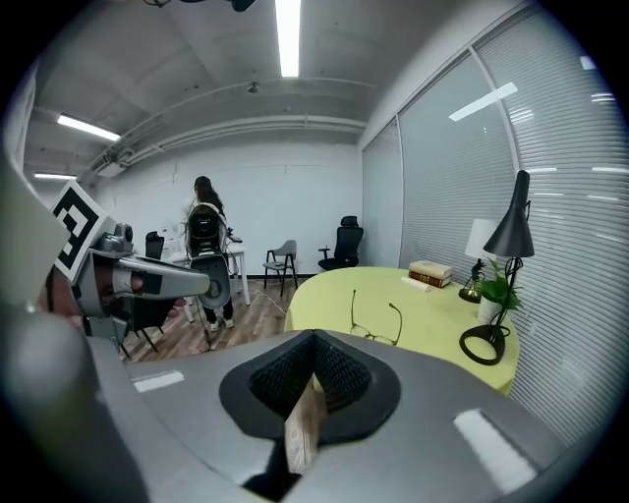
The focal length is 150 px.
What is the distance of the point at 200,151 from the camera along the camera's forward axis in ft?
7.497

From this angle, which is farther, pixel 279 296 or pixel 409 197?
pixel 279 296

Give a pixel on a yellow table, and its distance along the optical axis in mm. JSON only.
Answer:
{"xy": [432, 308], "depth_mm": 493}

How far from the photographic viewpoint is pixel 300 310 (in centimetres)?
54.0

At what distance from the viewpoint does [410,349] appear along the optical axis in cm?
31.9

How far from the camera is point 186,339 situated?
1101mm

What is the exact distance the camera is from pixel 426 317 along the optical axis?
1.453 feet

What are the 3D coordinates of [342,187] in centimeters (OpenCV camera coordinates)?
(54.9, -125.6, 265.1)

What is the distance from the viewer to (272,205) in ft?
8.606

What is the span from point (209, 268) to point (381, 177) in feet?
7.702

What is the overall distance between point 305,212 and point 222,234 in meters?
1.717

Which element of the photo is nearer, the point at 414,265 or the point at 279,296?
the point at 414,265

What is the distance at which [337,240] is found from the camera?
2.679 m

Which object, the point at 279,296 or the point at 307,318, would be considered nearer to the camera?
the point at 307,318

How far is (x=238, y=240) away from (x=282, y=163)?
199.3cm

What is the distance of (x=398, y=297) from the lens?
0.619 m

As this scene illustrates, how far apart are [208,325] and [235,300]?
638 mm

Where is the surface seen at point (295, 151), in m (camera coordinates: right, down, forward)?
(-0.353, -1.954, 2.516)
